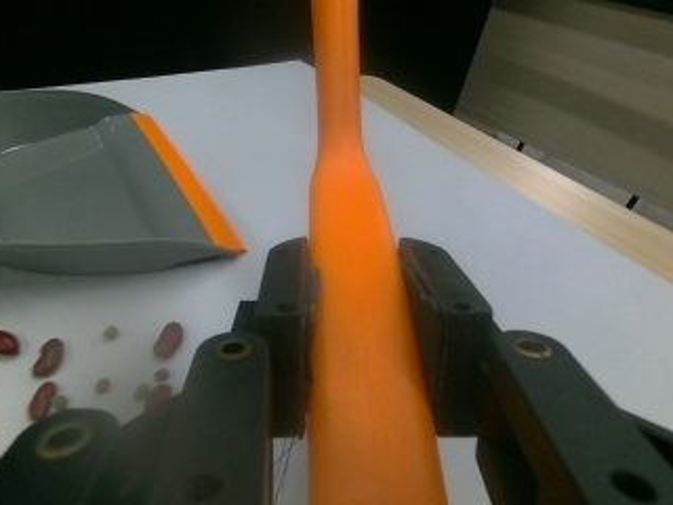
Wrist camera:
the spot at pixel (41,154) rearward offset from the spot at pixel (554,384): 0.214 m
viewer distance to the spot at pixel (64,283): 0.198 m
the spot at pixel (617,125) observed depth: 1.205 m
